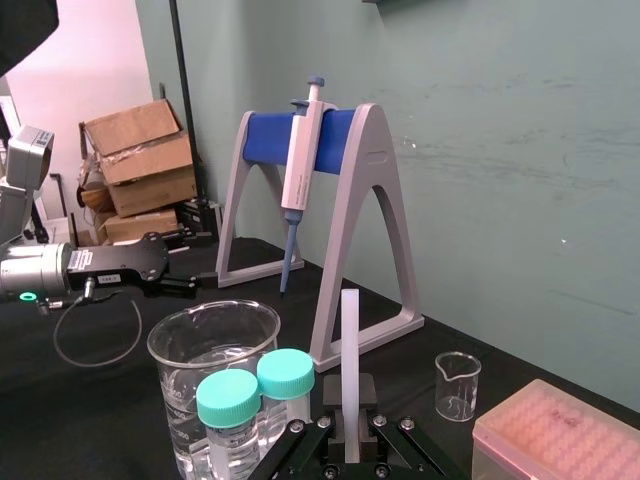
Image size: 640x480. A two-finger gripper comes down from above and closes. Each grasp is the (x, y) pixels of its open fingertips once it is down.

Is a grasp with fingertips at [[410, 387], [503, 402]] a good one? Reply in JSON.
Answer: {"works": true}

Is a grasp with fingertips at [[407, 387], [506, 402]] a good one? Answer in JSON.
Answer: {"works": true}

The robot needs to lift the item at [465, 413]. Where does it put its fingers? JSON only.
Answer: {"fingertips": [[422, 385], [490, 398]]}

